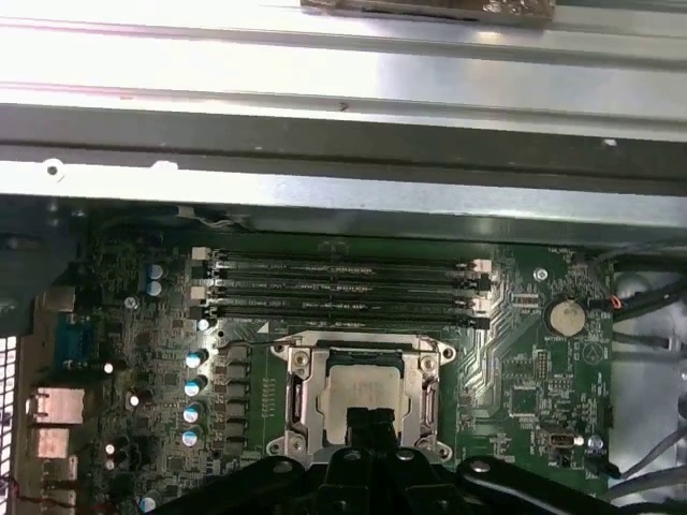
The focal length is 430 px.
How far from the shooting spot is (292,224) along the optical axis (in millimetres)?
228

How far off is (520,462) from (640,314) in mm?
115

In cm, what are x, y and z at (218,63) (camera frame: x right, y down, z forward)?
(-7.6, -12.3, 26.3)

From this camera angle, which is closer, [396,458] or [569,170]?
[569,170]

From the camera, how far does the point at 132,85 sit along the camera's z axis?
25.9 cm

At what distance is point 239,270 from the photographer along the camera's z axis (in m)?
0.233

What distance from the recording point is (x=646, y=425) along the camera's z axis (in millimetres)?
256

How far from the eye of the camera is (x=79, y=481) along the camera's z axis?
0.219m

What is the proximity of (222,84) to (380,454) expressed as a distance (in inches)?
9.19

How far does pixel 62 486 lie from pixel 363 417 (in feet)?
0.573

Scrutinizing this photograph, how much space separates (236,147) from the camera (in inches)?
3.43

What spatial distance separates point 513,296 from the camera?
24.1 cm

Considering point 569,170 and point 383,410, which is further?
point 383,410

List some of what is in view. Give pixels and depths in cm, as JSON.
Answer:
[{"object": "round coin battery", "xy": [561, 314], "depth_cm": 23.6}, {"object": "green circuit board", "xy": [525, 364], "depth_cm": 24.0}, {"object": "cpu cover", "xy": [304, 390], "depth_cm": 22.8}]

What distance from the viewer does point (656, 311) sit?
26.2cm

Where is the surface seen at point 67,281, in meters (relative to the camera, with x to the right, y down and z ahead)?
(-0.136, 0.010, 0.209)

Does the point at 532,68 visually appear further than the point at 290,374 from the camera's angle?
Yes

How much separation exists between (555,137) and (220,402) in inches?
8.18
